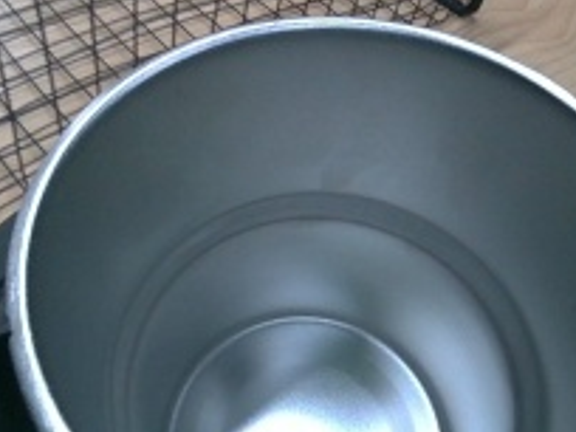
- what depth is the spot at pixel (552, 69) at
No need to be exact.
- 27 centimetres.
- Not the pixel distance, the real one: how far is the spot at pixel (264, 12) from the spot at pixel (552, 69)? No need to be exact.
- 13 centimetres.
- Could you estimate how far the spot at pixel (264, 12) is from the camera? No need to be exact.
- 28 centimetres.
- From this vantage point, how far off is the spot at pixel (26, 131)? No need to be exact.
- 21 centimetres.
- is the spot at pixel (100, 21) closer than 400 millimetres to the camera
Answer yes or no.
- Yes.
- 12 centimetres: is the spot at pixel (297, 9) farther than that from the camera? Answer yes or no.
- Yes.
